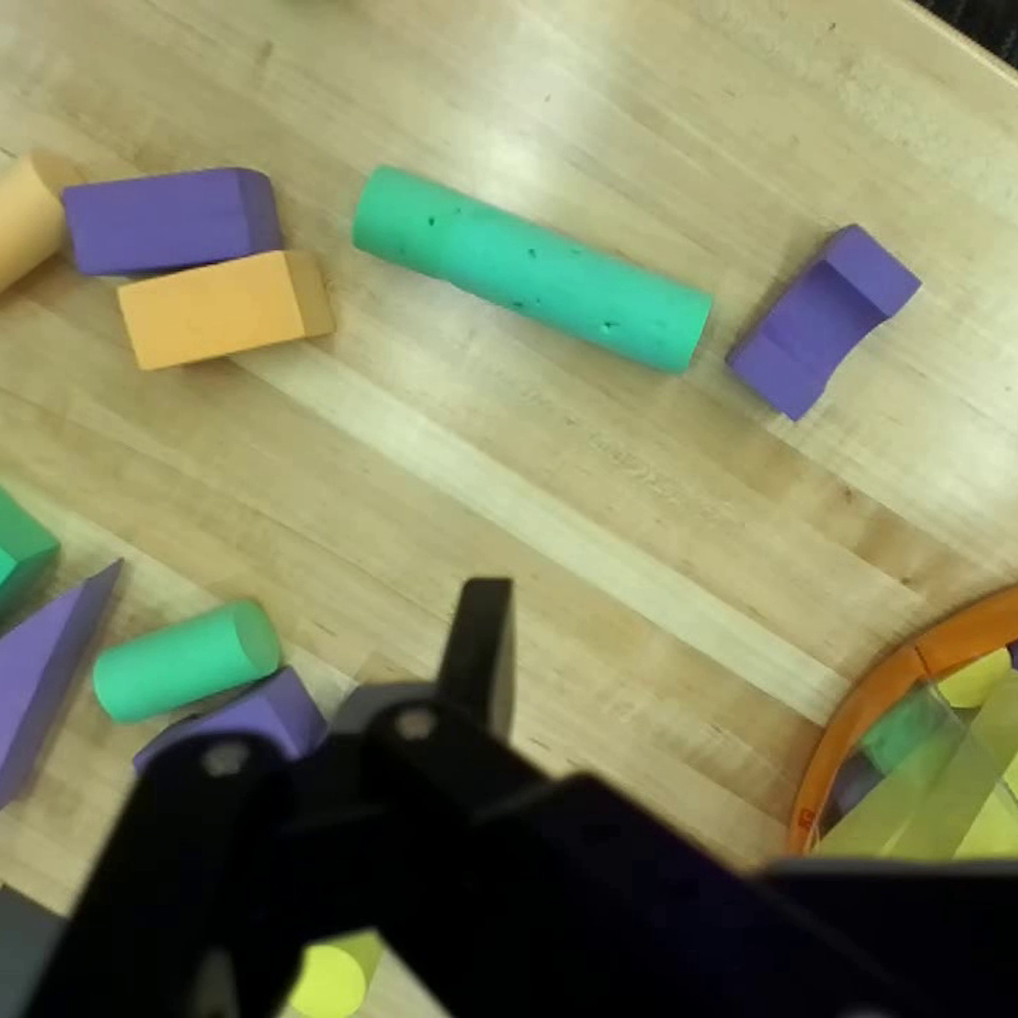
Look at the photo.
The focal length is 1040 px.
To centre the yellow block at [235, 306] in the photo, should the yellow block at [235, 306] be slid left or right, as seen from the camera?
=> right
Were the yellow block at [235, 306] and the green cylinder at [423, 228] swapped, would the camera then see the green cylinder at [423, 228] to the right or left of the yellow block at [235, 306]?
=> left
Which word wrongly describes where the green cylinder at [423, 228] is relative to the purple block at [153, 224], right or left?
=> left
